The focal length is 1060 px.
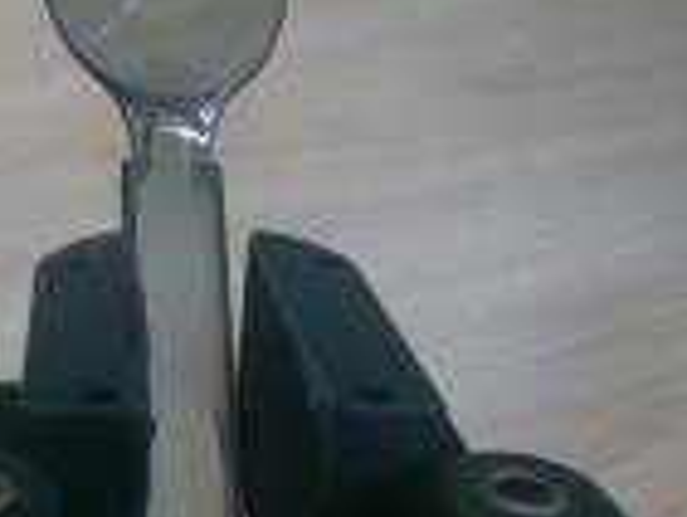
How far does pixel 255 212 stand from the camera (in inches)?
9.09

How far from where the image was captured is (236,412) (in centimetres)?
9.6

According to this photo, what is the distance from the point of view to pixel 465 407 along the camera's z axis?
21.4cm

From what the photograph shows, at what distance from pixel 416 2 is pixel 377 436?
213 millimetres

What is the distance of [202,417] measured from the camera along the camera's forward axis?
94 millimetres

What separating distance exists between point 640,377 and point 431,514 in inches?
6.27

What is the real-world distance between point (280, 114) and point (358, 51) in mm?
29

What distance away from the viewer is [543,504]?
0.076m

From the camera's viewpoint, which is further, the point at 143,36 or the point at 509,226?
the point at 509,226

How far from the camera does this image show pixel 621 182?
25.6 centimetres

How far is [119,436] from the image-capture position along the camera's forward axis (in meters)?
0.078

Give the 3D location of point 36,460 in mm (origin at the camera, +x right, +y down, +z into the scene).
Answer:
(-23, 15, 77)

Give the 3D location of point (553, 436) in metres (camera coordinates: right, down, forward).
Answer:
(0.038, 0.034, 0.215)

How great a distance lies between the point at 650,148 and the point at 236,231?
9.9cm

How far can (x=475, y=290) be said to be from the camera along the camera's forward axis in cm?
23.1

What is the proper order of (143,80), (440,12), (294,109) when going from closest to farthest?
1. (143,80)
2. (294,109)
3. (440,12)

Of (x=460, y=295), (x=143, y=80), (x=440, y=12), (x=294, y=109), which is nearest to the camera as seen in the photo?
(x=143, y=80)

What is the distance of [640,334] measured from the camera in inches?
9.19

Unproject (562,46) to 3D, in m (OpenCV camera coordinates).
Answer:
(0.051, -0.051, 0.278)

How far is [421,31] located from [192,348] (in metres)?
0.188

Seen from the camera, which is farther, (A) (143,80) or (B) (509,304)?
(B) (509,304)

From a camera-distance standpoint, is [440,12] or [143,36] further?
[440,12]
